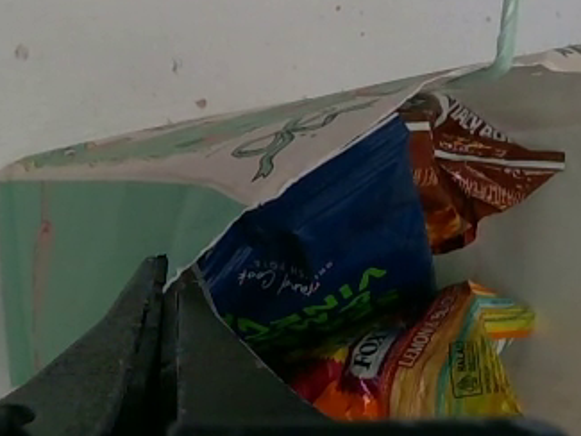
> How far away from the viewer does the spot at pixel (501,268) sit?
Maybe 30 cm.
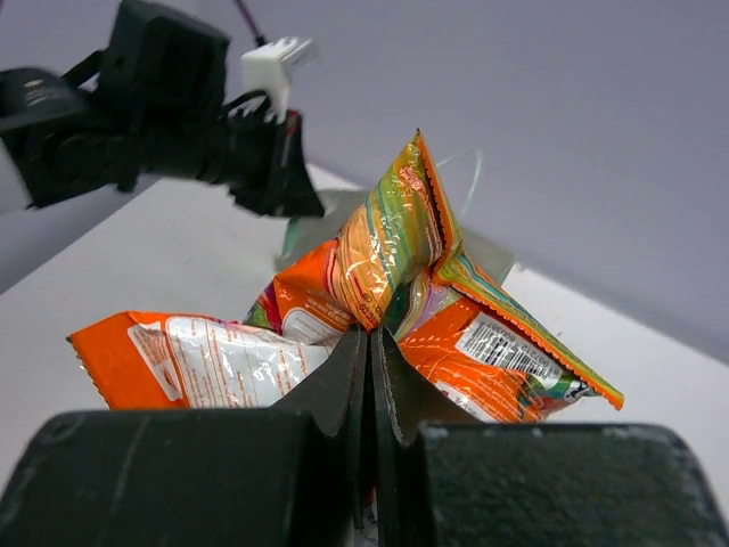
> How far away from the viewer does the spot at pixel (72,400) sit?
Maybe 57 cm.
